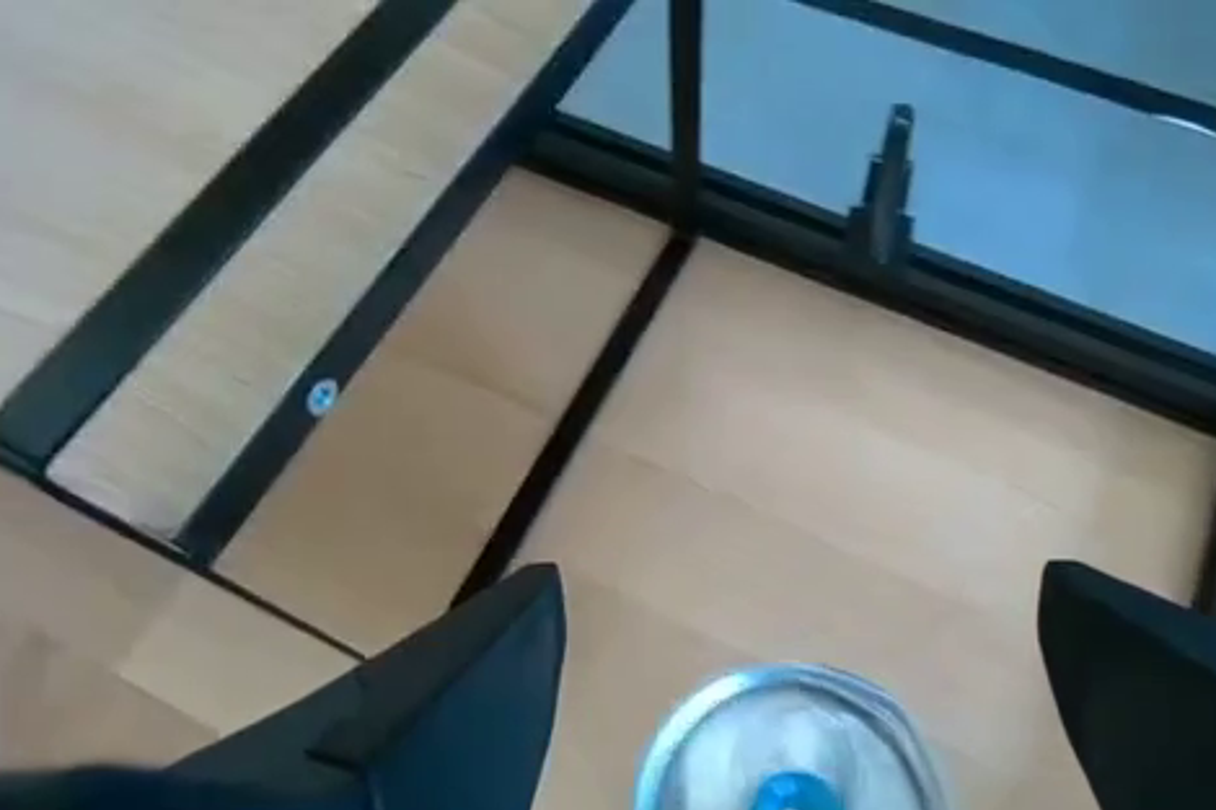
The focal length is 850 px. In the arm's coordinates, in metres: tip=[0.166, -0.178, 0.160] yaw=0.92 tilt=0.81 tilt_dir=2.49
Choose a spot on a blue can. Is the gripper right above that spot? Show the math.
Blue can: at (787, 795)
Where the gripper would land: (781, 675)
Gap right in the picture ≈ 0.001 m
Gap up in the picture ≈ -0.019 m
Picture right, in the arm's axes = (cos(yaw), sin(yaw)) = (cos(0.92), sin(0.92)) = (0.606, 0.796)
Picture up, in the arm's axes = (-sin(yaw), cos(yaw)) = (-0.796, 0.606)
Move = gap right × picture right + gap up × picture up = 0.001 × (0.606, 0.796) + (-0.019) × (-0.796, 0.606) = (0.016, -0.011) m
New position = tip + move = (0.166, -0.178) + (0.016, -0.011) = (0.182, -0.189) m
Length of the move = √(0.016² + (-0.011)²) = 0.019 m
Lined up (within 0.02 m)? 0.019 < 0.02, so yes
